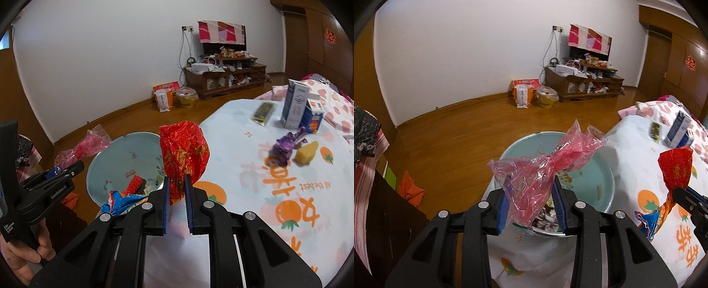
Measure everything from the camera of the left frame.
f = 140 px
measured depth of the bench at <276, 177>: 0.2 m
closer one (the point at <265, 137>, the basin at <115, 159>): the point at <265, 137>
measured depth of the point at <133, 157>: 0.4 m
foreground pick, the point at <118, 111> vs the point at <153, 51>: the point at <153, 51>
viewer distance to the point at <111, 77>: 1.5 m
